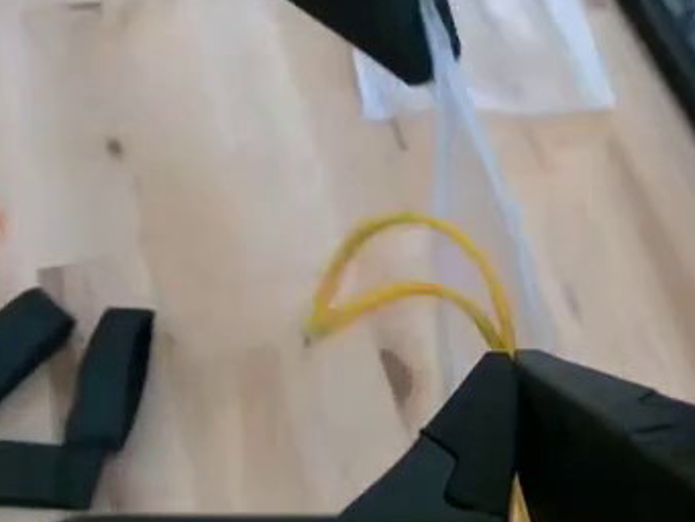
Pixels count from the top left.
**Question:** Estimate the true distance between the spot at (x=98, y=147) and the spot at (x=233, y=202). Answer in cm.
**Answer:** 6.9 cm

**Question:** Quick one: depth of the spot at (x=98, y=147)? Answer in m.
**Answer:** 0.333 m

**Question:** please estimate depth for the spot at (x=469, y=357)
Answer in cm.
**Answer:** 29.9 cm

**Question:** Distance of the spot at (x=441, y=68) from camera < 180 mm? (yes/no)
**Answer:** yes

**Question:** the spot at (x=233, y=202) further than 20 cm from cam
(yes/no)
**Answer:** yes

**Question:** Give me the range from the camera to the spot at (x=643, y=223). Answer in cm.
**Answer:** 34.2 cm

